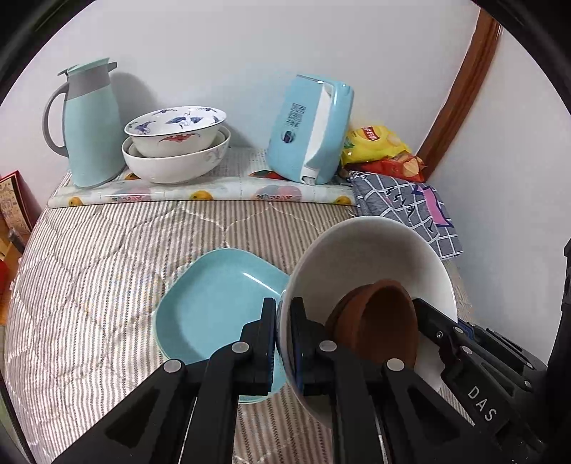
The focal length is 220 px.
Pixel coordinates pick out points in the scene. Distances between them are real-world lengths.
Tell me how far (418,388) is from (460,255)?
640 millimetres

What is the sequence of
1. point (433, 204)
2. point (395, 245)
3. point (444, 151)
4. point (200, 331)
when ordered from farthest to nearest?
point (444, 151)
point (433, 204)
point (200, 331)
point (395, 245)

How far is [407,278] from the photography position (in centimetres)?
13.8

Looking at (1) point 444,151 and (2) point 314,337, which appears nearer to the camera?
(2) point 314,337

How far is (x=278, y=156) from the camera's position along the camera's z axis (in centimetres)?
37.8

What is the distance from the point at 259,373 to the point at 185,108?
46.7 cm

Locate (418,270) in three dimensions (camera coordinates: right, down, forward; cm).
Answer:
(9.4, 1.5, 13.1)

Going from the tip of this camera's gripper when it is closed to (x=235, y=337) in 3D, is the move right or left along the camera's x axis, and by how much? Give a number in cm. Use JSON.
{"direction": "left", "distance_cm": 5.0}

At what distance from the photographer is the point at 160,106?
332 mm

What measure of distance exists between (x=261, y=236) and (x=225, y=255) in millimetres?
90

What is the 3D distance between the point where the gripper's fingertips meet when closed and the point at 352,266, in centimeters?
5.1

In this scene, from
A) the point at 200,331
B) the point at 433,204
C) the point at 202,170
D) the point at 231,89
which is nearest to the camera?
the point at 200,331

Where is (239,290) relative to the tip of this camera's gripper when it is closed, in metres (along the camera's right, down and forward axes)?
(-0.047, 0.012, 0.110)

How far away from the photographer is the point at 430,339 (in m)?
0.111

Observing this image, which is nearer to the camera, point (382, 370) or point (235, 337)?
point (382, 370)

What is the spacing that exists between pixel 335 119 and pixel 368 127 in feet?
0.802

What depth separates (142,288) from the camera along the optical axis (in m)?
0.226

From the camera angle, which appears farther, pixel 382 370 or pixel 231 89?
pixel 231 89

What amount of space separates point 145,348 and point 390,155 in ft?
1.818

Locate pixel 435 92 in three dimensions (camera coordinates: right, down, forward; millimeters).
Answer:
(432, -441, 383)

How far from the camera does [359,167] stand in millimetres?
452

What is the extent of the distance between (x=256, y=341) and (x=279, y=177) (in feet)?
1.209

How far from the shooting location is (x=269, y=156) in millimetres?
398

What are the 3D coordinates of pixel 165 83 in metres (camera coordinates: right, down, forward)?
(-0.233, -0.329, 0.295)

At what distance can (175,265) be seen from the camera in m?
0.258

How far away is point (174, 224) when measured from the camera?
293 millimetres

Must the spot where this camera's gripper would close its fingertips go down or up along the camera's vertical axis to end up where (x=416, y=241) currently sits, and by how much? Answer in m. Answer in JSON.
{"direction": "up", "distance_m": 0.039}
